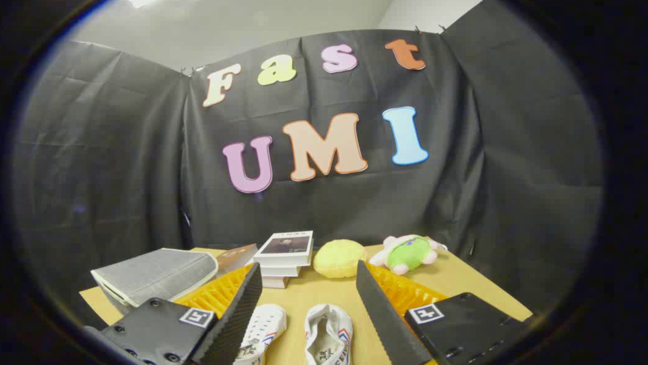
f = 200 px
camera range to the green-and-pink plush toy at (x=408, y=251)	488 millimetres.
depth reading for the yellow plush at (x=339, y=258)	553 millimetres.
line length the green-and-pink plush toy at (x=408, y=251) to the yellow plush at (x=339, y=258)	202 millimetres.
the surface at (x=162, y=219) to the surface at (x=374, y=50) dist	1793 millimetres.
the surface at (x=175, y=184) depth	1067 millimetres.
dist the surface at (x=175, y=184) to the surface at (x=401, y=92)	1519 millimetres.
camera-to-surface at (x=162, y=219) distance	929 millimetres.
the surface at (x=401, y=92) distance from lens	964 millimetres.
